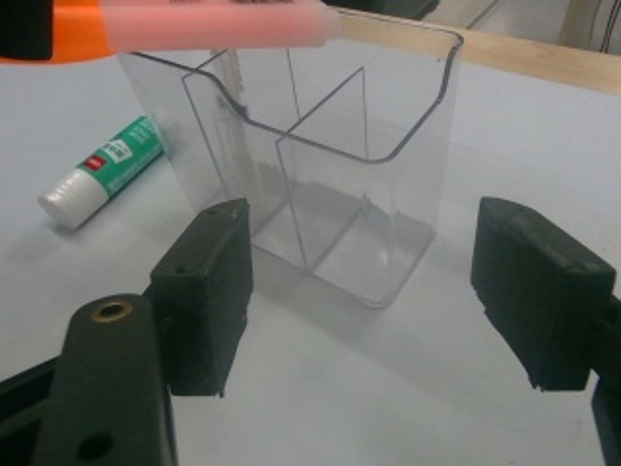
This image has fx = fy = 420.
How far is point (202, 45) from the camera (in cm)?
14.3
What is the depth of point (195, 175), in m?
0.207
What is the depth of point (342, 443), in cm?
15.8
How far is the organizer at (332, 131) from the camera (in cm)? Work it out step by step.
True size ≈ 12.5 cm
Edges: (163, 133), (442, 171)
Size in pixels = √((442 - 163)² + (171 - 133)²) = 282 px
Depth = focal length · true size / size in pixels = 420 · 12.5 / 282 = 18.6 cm
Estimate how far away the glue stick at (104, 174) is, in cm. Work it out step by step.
True size ≈ 2.6 cm
Edges: (89, 155), (118, 191)
Size in pixels = √((118 - 89)² + (191 - 155)²) = 46 px
Depth = focal length · true size / size in pixels = 420 · 2.6 / 46 = 23.7 cm
